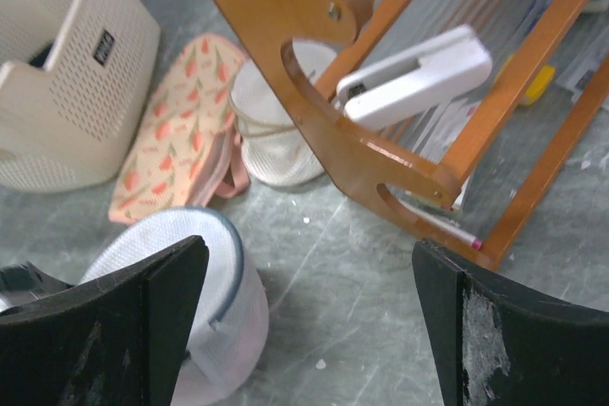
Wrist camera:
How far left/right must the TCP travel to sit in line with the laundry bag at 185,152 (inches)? 7.4 left
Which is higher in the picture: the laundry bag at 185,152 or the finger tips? the laundry bag at 185,152
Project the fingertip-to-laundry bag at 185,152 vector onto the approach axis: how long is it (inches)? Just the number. 11.9
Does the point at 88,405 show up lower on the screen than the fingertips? yes
